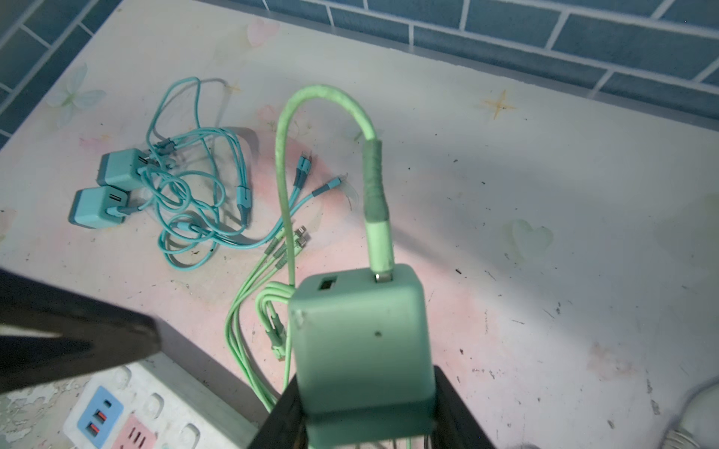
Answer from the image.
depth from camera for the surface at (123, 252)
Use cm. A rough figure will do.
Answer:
About 30 centimeters from the camera.
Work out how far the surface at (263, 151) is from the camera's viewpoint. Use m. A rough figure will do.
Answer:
Roughly 0.30 meters from the viewpoint.
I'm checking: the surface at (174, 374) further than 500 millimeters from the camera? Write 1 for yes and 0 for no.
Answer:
0
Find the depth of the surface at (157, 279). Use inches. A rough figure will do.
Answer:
It's roughly 11 inches from the lens.
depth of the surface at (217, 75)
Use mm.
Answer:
About 351 millimeters from the camera.
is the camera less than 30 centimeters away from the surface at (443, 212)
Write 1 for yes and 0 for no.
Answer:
1
